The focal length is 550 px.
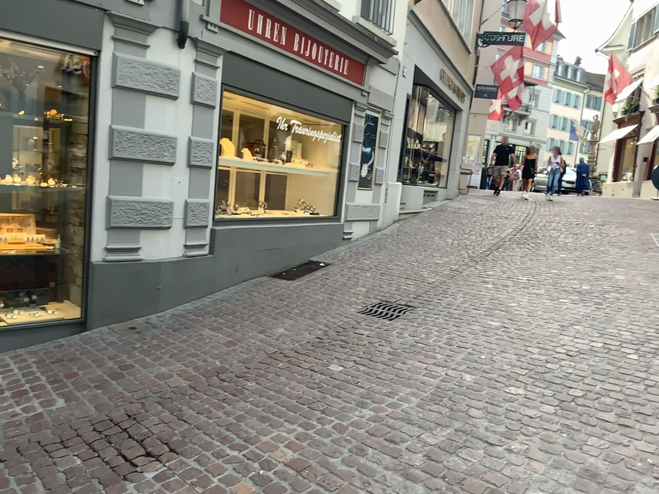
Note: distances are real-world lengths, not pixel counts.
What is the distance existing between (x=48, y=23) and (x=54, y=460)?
2958 millimetres

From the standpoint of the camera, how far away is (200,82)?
4.88 meters

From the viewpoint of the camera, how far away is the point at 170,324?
4477mm

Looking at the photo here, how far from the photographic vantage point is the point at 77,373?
3.58 m

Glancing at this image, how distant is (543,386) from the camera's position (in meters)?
3.36

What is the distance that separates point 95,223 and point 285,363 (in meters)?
1.90

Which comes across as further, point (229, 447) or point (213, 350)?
point (213, 350)

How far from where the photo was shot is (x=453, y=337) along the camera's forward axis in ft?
14.2

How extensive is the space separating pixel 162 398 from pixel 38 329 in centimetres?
156

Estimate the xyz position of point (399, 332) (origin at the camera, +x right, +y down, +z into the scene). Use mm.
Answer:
(602, 681, 4418)

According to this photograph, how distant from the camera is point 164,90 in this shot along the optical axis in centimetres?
451

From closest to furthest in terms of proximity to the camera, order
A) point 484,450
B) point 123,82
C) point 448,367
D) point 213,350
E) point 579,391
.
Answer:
1. point 484,450
2. point 579,391
3. point 448,367
4. point 213,350
5. point 123,82

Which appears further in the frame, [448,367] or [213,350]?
[213,350]

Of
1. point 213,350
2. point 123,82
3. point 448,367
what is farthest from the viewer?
point 123,82

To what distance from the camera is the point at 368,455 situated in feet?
8.39

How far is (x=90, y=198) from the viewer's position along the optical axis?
14.3ft

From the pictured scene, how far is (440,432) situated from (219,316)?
96.1 inches

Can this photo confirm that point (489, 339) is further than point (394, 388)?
Yes

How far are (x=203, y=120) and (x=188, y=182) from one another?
0.59 m

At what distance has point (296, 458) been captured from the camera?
255 centimetres

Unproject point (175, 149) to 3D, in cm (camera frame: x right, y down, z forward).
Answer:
(-128, -84, 471)

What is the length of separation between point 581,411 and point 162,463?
2217 mm

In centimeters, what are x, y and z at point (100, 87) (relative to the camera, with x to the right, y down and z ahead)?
(-171, -122, 419)
